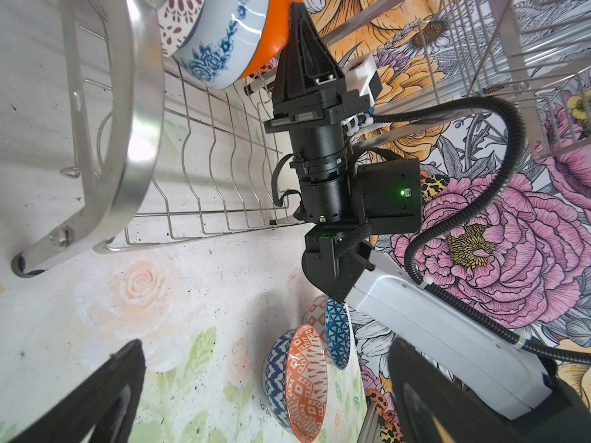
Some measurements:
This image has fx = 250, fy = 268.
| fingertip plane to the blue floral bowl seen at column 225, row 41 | 159mm |
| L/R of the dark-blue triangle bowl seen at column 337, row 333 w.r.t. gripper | right |
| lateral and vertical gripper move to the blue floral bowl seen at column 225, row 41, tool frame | 29mm to the left / 111mm up |
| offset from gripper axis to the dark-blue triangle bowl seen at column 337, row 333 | 132mm to the right / 302mm down |
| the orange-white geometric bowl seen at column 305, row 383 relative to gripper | 56mm to the right / 269mm down / 151mm forward |
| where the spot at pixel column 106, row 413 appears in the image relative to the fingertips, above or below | below |
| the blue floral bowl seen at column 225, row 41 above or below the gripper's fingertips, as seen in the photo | above |
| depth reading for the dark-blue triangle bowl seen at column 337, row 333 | 458mm |
